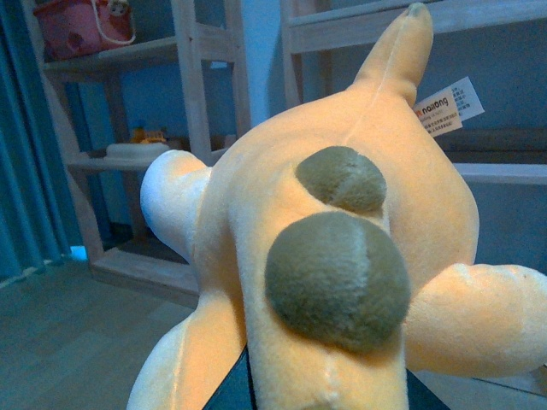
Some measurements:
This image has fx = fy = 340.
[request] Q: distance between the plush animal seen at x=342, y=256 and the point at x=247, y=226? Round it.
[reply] ~1 in
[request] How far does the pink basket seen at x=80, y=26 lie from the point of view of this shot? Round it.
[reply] ~36 in
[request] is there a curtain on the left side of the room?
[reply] yes, there's a blue-green curtain hanging on the left.
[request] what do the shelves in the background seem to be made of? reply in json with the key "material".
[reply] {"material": "wood"}
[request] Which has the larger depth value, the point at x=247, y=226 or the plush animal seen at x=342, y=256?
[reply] the point at x=247, y=226
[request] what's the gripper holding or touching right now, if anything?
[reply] it seems to be holding a soft, peach-coloured plush toy with dark grey patches.
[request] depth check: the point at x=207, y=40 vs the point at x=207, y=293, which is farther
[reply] the point at x=207, y=40
